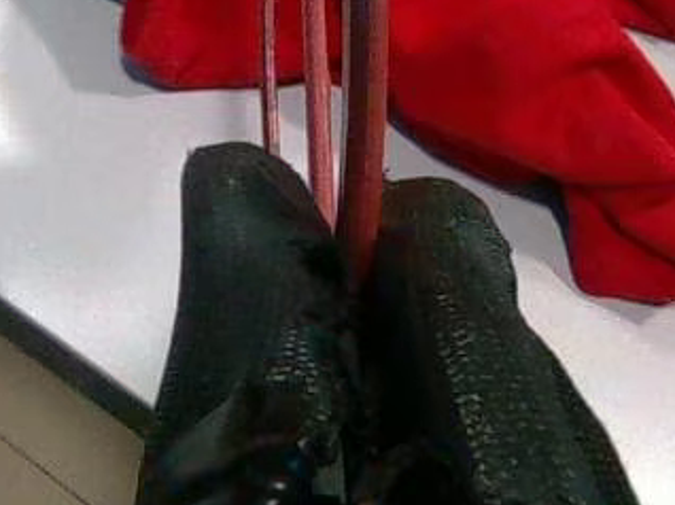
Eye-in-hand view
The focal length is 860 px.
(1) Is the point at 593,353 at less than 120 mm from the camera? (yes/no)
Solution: No
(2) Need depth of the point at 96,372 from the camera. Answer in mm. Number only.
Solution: 218
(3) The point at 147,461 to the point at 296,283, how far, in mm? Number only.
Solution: 18
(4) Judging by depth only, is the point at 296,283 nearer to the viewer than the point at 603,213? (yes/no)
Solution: Yes
